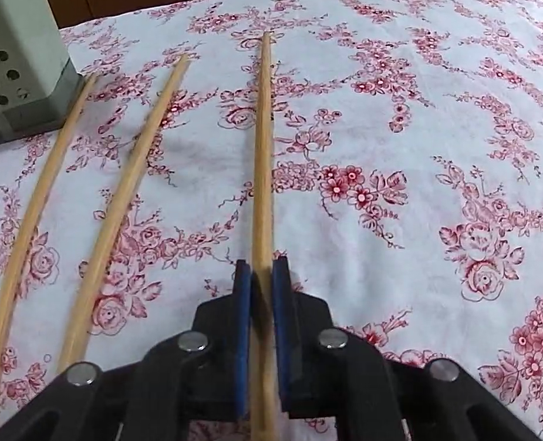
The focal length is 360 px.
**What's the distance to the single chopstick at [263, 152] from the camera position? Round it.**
17 centimeters.

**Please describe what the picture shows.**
The picture shows a black gripper positioned around one of three wooden sticks on a white cloth with a red floral pattern, with part of a grey-green container visible at the upper left.

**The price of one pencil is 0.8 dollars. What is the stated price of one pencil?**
0.8 dollars

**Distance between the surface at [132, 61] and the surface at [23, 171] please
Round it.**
11 centimeters.

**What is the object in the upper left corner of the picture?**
A grey-green container with holes

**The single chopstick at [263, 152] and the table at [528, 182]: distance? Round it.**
14 centimeters.

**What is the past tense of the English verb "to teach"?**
Taught

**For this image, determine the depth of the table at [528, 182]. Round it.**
15 centimeters.

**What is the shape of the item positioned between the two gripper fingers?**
It is long, thin and straight.

